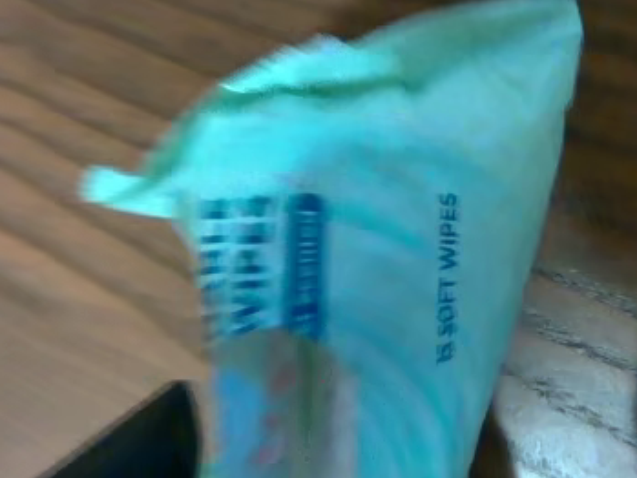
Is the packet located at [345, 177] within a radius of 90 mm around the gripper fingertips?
yes

